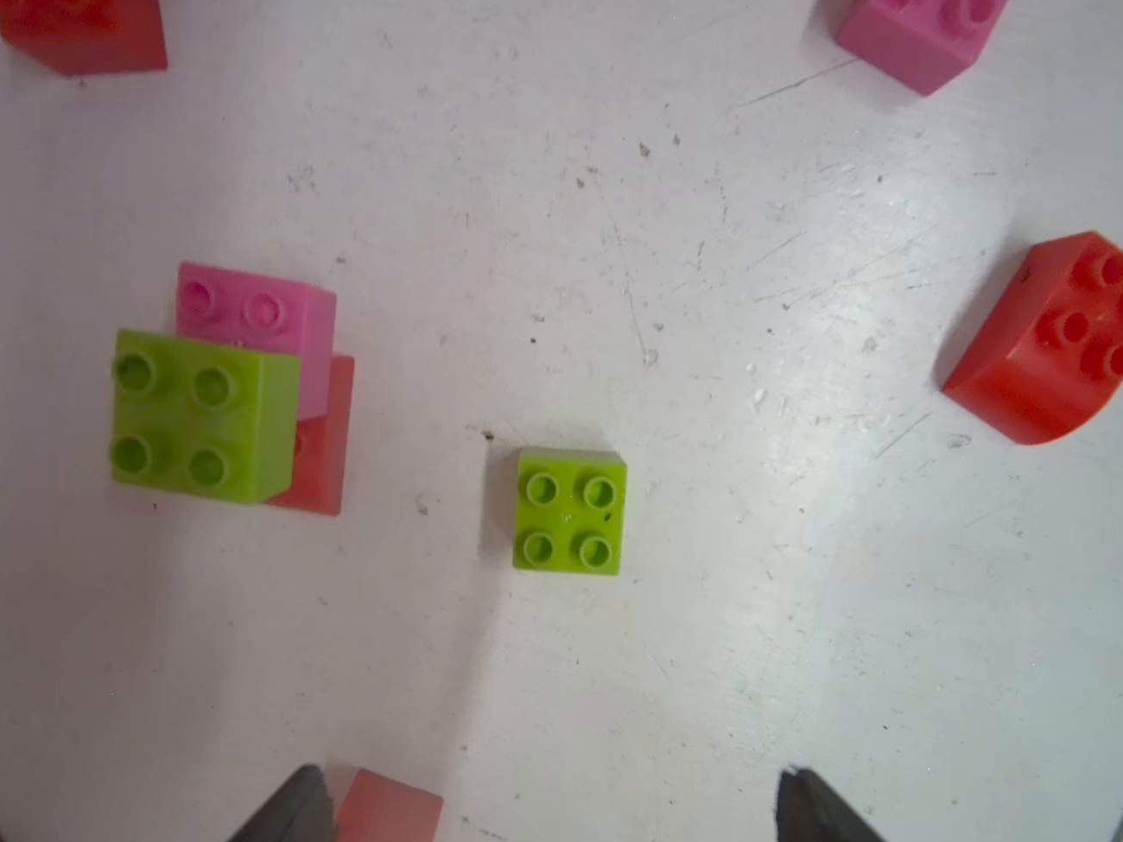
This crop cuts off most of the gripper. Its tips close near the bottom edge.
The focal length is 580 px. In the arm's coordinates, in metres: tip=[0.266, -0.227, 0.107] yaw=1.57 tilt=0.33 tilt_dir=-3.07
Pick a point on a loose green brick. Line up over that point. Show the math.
Loose green brick: at (569, 510)
Where the gripper would land: (553, 597)
Error right in the image ≈ 0.005 m
Error up in the image ≈ 0.031 m
Image right, in the arm's axes = (cos(yaw), sin(yaw)) = (cos(1.57), sin(1.57)) = (0.001, 1.000)
Image up, in the arm's axes = (-sin(yaw), cos(yaw)) = (-1.000, 0.001)
Move = error right × image right + error up × image up = 0.005 × (0.001, 1.000) + 0.031 × (-1.000, 0.001) = (-0.031, 0.005) m
New position = tip + move = (0.266, -0.227) + (-0.031, 0.005) = (0.235, -0.222) m
Length of the move = √((-0.031)² + 0.005²) = 0.031 m
Lined up before moving (within 0.02 m)? 0.031 ≥ 0.02, so no
